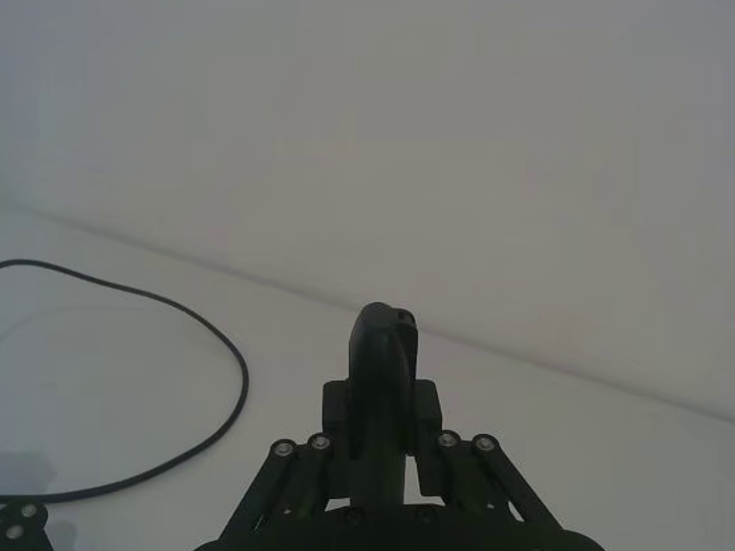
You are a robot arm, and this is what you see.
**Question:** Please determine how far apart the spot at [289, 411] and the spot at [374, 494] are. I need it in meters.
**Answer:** about 0.282 m

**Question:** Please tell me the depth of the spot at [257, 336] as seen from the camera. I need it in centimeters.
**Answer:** about 49.8 cm

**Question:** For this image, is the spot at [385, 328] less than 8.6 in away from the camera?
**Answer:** yes

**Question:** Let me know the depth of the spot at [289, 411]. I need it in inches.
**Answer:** about 16.3 in

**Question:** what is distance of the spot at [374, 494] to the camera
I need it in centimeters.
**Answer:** about 14.3 cm

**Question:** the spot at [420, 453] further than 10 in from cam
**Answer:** no

